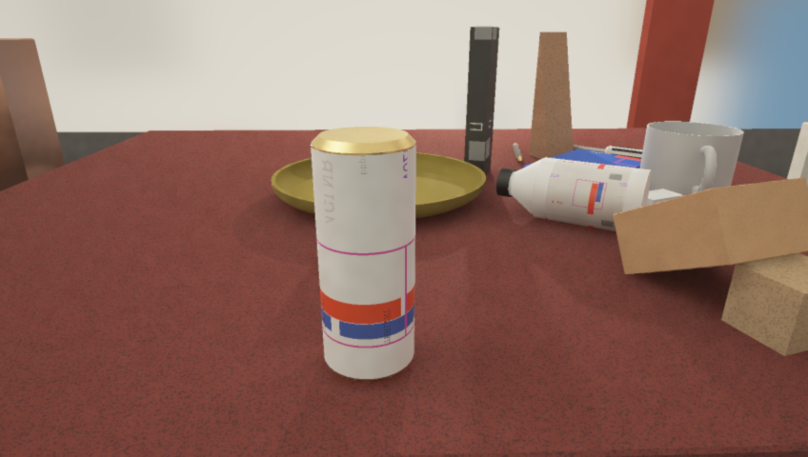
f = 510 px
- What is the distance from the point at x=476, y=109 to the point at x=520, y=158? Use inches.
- 5.9 in
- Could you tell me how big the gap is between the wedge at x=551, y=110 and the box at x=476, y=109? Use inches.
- 4.5 in
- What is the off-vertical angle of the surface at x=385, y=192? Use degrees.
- 0°
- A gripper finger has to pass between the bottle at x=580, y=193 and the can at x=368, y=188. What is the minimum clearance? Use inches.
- 9.6 in
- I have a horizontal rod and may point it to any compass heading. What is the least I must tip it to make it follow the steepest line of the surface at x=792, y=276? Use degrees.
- 0°
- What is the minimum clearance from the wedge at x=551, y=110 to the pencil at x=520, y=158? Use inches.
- 0.5 in
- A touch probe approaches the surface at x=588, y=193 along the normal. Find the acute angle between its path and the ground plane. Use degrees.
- 18°
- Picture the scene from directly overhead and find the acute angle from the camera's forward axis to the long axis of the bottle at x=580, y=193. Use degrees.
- 59°
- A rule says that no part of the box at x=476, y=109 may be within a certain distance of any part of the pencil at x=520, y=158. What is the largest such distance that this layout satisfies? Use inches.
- 2.3 in
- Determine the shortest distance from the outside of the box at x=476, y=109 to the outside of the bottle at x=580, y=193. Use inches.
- 4.1 in
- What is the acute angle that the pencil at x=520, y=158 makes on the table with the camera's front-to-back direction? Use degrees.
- 7°
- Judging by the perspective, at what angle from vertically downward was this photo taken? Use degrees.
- 69°
